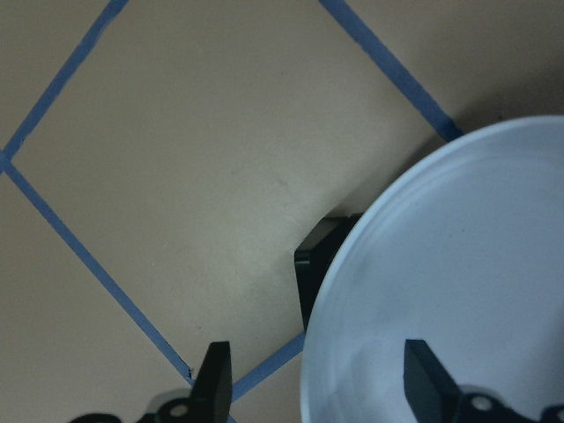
Q1. Which is the far one, the point at [515, 311] or the point at [208, 143]?
A1. The point at [208, 143] lies farther out.

Q2. Can you measure the point at [547, 302] to the point at [208, 143]?
A2. Just about 20.0 cm.

Q3. depth from camera for the point at [490, 151]
A3. It's about 17.1 cm away.

Q4. Which of the point at [180, 351] and the point at [535, 136] is the camera farther from?
A4. The point at [180, 351] is the more distant one.

Q5. the depth at the point at [332, 225]?
A5. 21.6 cm.

Q6. What's the depth of the point at [547, 302] in this frame?
A6. Estimated at 19.4 cm.

Q7. Calculate the distance from the point at [515, 311] to the point at [490, 151].
A7. Straight line: 8.2 cm.

